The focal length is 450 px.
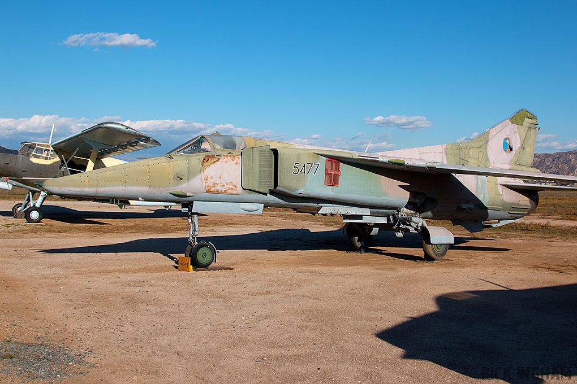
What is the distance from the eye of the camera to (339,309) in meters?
7.06

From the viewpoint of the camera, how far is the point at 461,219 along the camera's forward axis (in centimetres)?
1355

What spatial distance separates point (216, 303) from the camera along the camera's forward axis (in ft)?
23.9

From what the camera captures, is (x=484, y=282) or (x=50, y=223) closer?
(x=484, y=282)

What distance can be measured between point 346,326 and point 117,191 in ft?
19.0

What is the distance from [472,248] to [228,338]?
39.2ft

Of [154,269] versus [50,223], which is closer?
[154,269]

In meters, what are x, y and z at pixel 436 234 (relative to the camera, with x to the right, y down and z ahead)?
(4.03, 1.16, 12.15)

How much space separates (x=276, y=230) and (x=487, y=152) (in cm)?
966

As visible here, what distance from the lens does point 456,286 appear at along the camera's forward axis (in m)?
8.87

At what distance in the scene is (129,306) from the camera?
696 centimetres

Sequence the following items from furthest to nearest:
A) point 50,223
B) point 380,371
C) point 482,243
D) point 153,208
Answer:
1. point 153,208
2. point 50,223
3. point 482,243
4. point 380,371

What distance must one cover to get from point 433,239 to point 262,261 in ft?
15.3

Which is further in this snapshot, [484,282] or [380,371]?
[484,282]

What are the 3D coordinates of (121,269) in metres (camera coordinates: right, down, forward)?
(-3.71, 1.73, 9.90)

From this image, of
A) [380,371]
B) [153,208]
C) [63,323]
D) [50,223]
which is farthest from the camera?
[153,208]

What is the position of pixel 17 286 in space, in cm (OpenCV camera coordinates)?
(-490, 171, 804)

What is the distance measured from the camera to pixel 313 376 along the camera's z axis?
4.57 m

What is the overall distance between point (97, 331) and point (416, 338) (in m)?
4.14

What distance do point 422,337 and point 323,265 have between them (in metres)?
5.53

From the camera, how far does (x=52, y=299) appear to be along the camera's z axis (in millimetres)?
7223

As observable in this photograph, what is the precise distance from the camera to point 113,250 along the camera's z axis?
511 inches

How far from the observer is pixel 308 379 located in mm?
4501
